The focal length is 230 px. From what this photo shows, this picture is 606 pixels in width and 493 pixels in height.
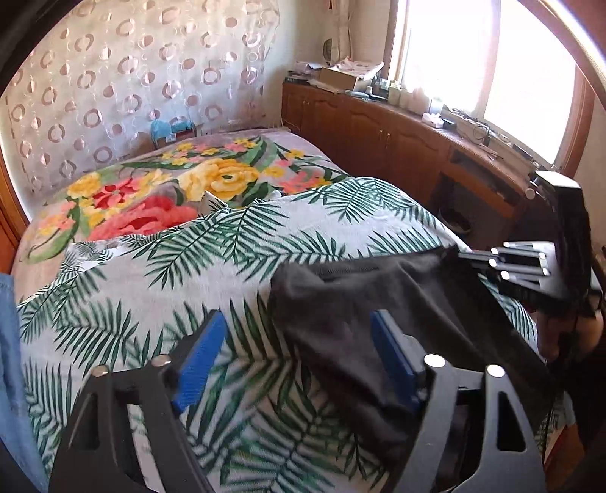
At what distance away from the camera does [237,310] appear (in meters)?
0.177

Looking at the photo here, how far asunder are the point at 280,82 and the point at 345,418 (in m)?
2.191

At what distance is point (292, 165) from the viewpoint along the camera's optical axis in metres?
0.918

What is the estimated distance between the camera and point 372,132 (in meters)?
1.271

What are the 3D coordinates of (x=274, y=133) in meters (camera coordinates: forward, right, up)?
(1.198, -0.132, 0.686)

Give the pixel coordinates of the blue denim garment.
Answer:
(11, 364)

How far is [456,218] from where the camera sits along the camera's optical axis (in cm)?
125.8

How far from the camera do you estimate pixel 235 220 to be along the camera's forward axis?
0.245 metres

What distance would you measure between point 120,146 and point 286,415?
1919 mm

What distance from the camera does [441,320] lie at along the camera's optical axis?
159mm

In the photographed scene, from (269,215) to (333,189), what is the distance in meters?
0.103

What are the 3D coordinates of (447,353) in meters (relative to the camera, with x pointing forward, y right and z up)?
(0.151, 0.124, -0.082)

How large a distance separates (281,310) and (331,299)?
0.117 feet

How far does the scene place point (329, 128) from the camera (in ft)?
4.960

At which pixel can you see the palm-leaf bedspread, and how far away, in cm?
[227,258], 21.1 cm

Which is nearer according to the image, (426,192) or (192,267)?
(192,267)

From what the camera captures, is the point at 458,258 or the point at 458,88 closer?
the point at 458,258

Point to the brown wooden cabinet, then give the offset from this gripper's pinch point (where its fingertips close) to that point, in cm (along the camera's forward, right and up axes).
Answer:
(394, 136), offset (102.8, 56.9, 72.2)

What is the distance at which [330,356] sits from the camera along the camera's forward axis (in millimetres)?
136

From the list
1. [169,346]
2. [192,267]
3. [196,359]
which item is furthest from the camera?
[192,267]
